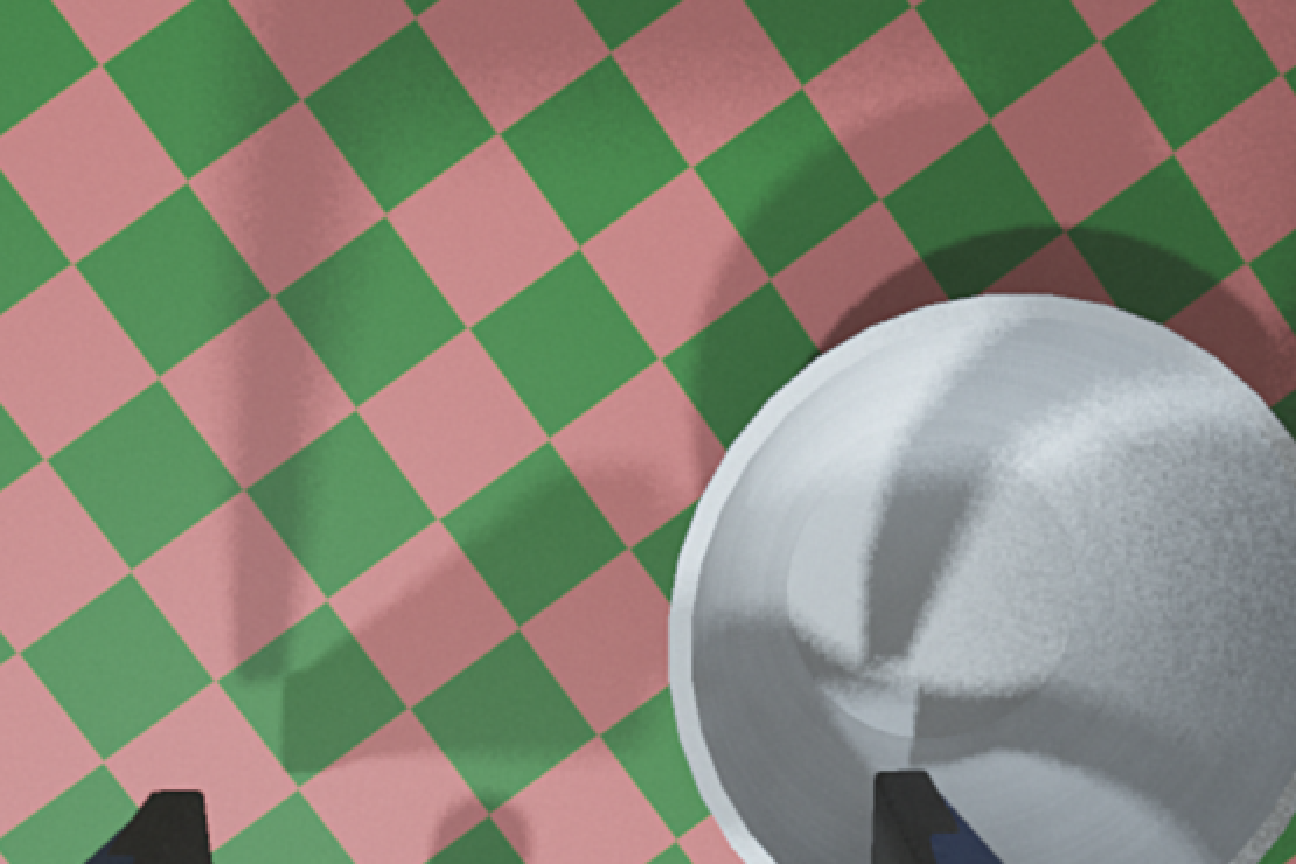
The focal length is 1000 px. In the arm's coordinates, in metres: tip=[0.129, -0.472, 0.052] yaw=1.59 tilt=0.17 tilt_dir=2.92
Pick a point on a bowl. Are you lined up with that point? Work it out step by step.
Bowl: pixel (1012, 617)
Where the gripper would land: (544, 755)
Error right in the image ≈ 0.079 m
Error up in the image ≈ 0.022 m
Image right, in the arm's axes = (cos(yaw), sin(yaw)) = (cos(1.59), sin(1.59)) = (-0.019, 1.000)
Image up, in the arm's axes = (-sin(yaw), cos(yaw)) = (-1.000, -0.019)
Move = error right × image right + error up × image up = 0.079 × (-0.019, 1.000) + 0.022 × (-1.000, -0.019) = (-0.024, 0.079) m
Goal = tip + move = (0.129, -0.472) + (-0.024, 0.079) = (0.105, -0.393) m
Length of the move = √((-0.024)² + 0.079²) = 0.083 m
Lined up (within 0.02 m)? 0.083 ≥ 0.02, so no
